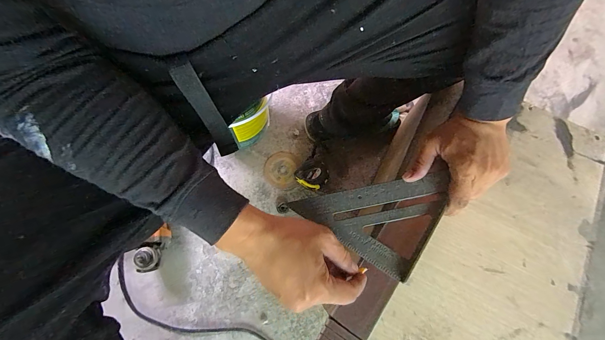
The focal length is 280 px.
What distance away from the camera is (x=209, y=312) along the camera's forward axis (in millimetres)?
595

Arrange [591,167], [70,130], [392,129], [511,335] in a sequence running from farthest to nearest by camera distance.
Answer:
[392,129] → [591,167] → [511,335] → [70,130]

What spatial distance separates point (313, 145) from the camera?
70.5cm

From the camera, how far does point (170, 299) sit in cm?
59.9

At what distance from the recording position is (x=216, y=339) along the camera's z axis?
1.905 feet

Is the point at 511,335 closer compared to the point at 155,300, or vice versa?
the point at 511,335

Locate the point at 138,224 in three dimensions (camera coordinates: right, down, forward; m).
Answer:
(-0.176, 0.059, 0.306)

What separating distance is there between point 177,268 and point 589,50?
1239 millimetres

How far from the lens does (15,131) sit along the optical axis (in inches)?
8.79

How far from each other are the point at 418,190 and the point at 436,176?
3.3 cm

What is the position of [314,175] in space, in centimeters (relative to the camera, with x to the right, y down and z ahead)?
(2.9, 1.2, 65.8)

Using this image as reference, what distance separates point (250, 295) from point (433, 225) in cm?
42.3

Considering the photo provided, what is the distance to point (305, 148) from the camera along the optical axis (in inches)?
28.14

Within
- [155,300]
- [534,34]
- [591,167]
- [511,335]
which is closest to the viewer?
[534,34]

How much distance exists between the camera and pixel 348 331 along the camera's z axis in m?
0.335

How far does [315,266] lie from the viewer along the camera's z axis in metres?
0.270

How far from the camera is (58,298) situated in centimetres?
24.4

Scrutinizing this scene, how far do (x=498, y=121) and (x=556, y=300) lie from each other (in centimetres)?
26.9

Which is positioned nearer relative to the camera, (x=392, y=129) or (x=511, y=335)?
(x=511, y=335)

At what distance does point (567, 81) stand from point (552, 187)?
553mm

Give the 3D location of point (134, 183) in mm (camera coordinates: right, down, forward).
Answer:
(-152, 12, 257)

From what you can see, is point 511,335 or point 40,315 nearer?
point 40,315

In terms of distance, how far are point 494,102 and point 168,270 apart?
2.168 ft
